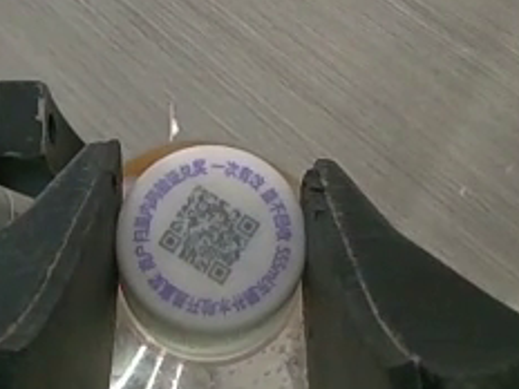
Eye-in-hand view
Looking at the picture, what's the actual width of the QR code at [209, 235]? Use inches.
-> 0.4 in
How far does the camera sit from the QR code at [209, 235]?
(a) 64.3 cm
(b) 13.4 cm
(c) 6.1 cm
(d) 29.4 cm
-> b
